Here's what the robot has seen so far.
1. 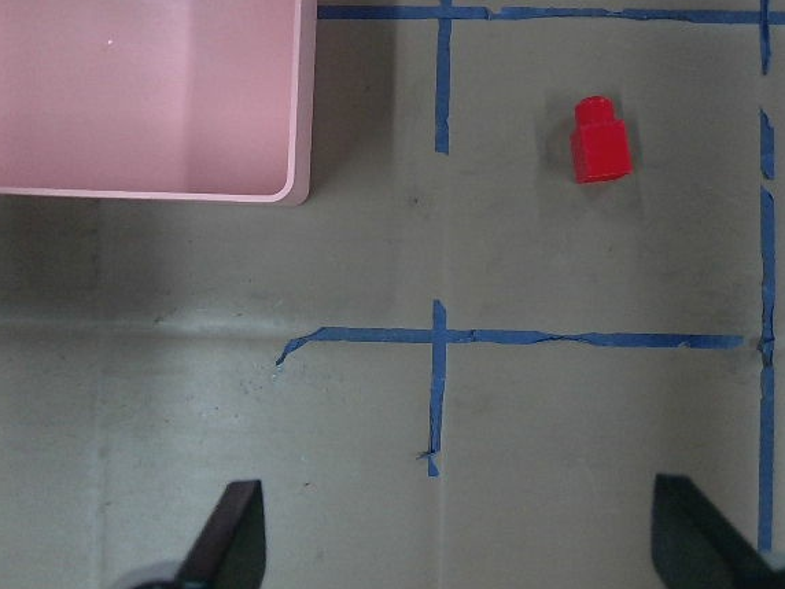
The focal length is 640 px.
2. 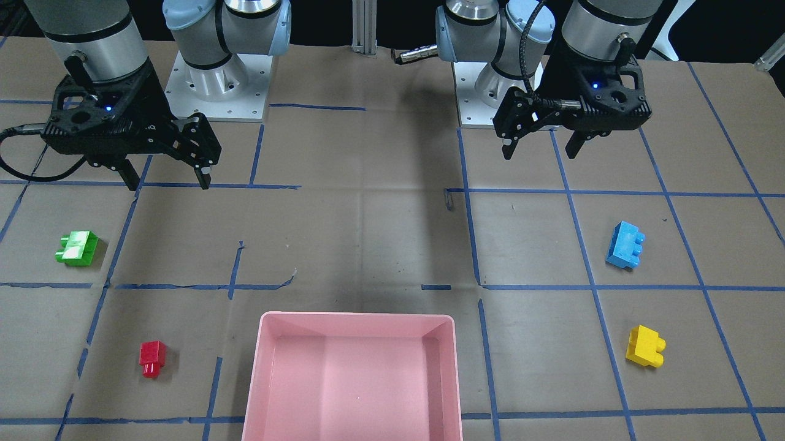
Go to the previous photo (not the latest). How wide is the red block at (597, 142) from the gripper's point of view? ~3.7cm
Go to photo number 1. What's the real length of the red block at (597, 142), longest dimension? ~6.3cm
